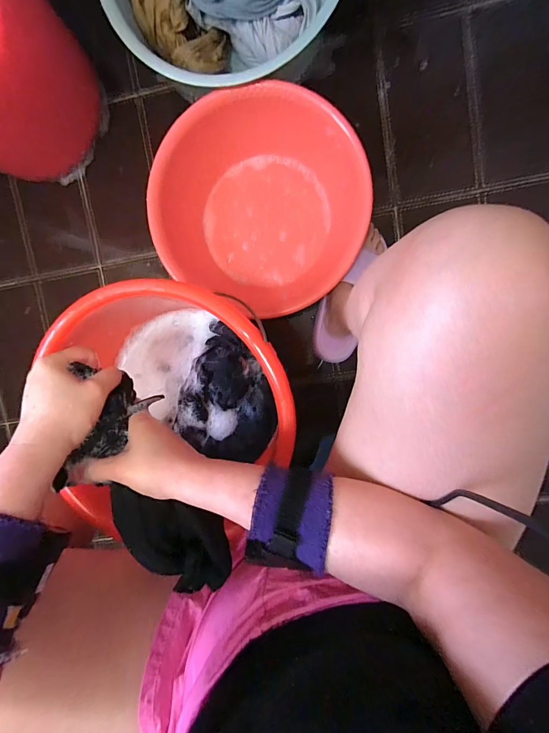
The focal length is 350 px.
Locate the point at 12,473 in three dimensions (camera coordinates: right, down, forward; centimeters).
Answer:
(-20.1, 8.2, 26.6)

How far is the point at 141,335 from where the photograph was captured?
58.7cm

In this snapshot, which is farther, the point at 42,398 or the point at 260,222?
the point at 260,222

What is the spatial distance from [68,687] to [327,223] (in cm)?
72.7

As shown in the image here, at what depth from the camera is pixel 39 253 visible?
75.6 centimetres

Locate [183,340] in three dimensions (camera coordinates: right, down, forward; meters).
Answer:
(-0.153, -0.044, 0.581)

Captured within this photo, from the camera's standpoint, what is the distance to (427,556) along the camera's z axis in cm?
25.1

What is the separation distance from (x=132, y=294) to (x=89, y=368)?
12.4 cm

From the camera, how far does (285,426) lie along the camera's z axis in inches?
16.72

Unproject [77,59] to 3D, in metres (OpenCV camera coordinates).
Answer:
(-0.352, -0.547, 0.620)

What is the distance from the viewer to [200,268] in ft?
2.187

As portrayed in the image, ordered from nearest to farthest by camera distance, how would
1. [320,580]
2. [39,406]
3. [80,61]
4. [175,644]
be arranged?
1. [39,406]
2. [320,580]
3. [175,644]
4. [80,61]

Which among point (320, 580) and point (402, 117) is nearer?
point (320, 580)

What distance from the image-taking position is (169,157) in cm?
56.1

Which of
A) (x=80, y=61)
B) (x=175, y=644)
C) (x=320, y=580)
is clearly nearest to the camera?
(x=320, y=580)

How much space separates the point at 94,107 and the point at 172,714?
0.948 m

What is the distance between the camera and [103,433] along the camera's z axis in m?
0.331

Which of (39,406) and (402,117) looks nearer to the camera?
(39,406)

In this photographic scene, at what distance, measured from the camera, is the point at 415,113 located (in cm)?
63.5

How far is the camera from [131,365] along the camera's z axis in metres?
0.594

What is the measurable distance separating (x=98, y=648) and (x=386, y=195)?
78.7 centimetres

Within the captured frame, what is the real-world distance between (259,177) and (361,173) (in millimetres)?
217

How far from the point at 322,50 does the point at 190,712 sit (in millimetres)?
960
